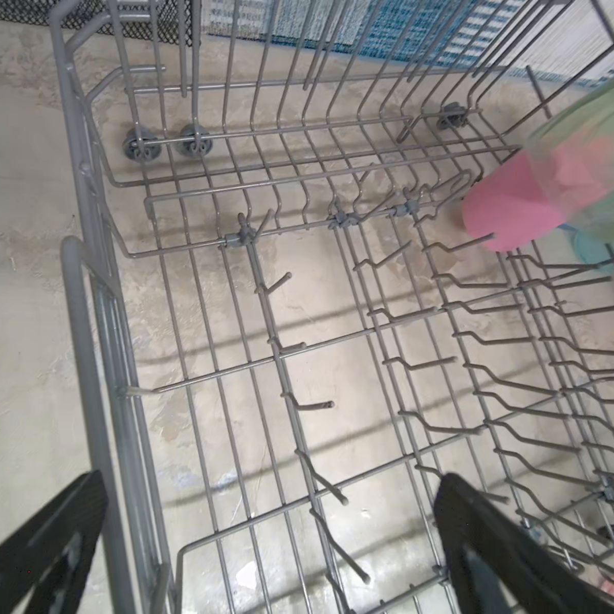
Measured along the approach axis, the fingertips are short of the pink cup @ x=508, y=207 by 10.0 inches.
The distance separating the dish rack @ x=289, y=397 from the fingertips is 8.6 inches.
In the gripper's frame, the pink cup @ x=508, y=207 sits relative to its pointing line, up or down, at 0.6 inches up.
Relative to the jaws, the side-to-side position of the pink cup @ x=508, y=207 is 8.9 inches right.
